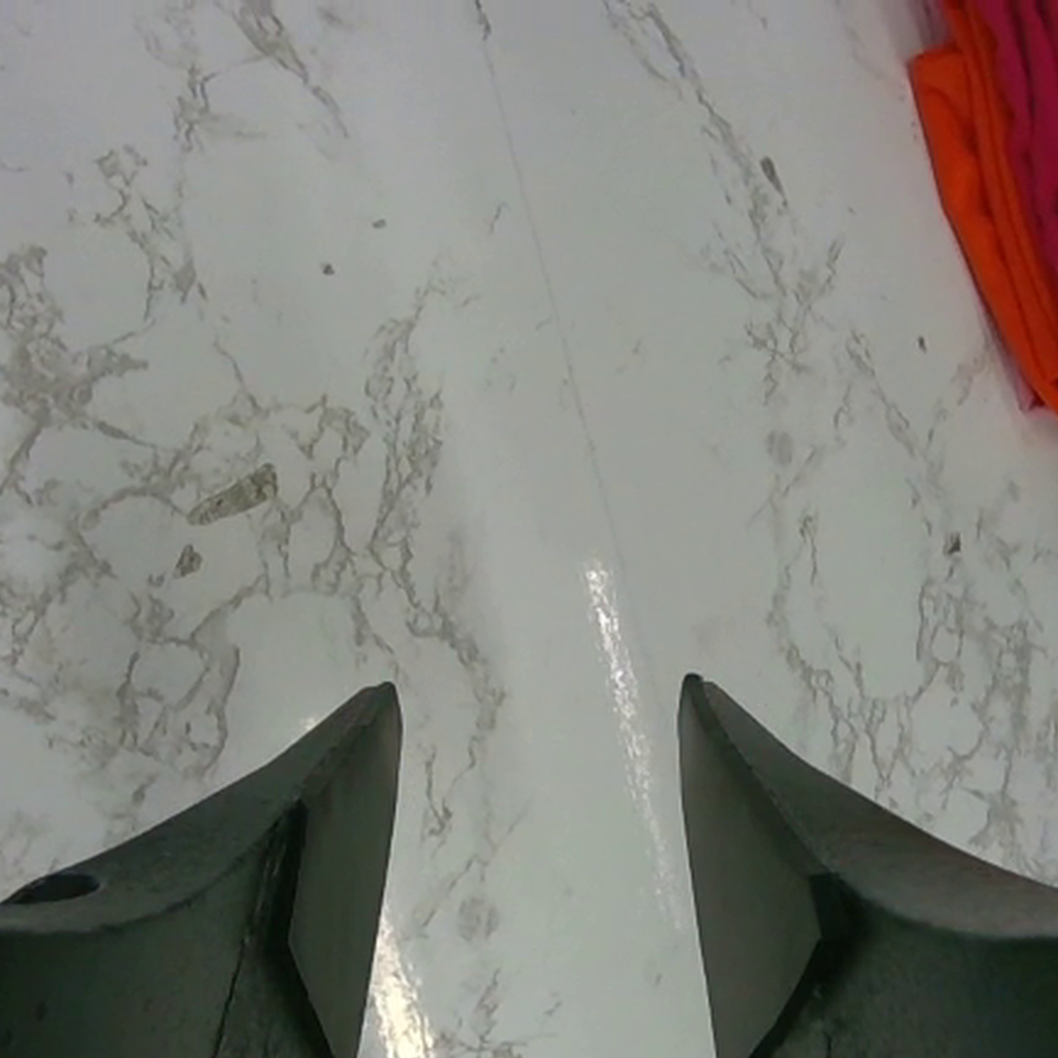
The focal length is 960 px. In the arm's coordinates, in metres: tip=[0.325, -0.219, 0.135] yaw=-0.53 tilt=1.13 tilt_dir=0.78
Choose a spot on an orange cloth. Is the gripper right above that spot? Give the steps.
Orange cloth: pixel (963, 116)
Where the gripper would land: (321, 733)
Error right in the picture ≈ 0.256 m
Error up in the picture ≈ 0.259 m
Picture right, in the arm's axes = (cos(yaw), sin(yaw)) = (cos(-0.53), sin(-0.53)) = (0.863, -0.506)
Picture up, in the arm's axes = (-sin(yaw), cos(yaw)) = (0.506, 0.863)
Move = error right · picture right + error up · picture up = 0.256 · (0.863, -0.506) + 0.259 · (0.506, 0.863) = (0.352, 0.094) m
Goal = tip + move = (0.325, -0.219) + (0.352, 0.094) = (0.677, -0.125) m
Length of the move = √(0.352² + 0.094²) = 0.364 m
Lined up (within 0.02 m)? 0.364 ≥ 0.02, so no
